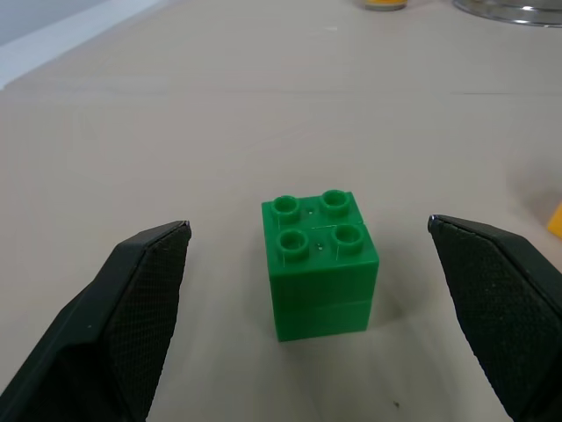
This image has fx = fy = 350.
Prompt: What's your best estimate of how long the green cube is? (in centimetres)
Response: Looks like 4.8 centimeters.

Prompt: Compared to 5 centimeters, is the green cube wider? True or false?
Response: false

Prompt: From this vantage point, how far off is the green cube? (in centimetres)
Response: Roughly 10.0 centimeters.

